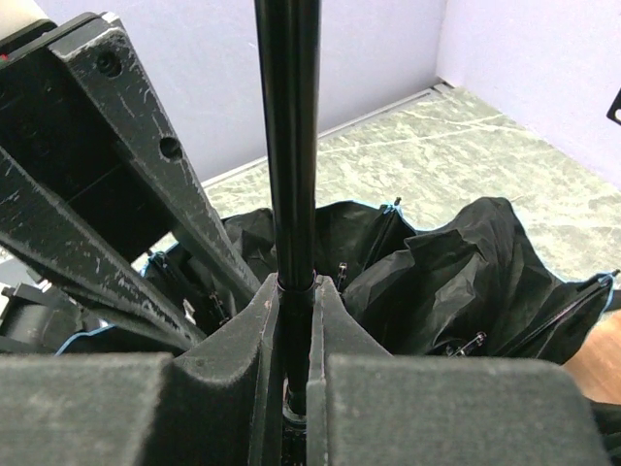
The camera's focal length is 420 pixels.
Query: Let me know the depth of the surface at column 29, row 74. [centimeters] No need to be exact. Spell it out.
Result: thirteen centimetres
Query: Estimate how far from the lens the shaft at column 289, row 146 is. [centimeters] No need to be exact. Spell it out.
Result: eight centimetres
Query: distance camera the surface at column 9, row 167
[centimeters] No need to be exact. Spell it out.
Result: twelve centimetres
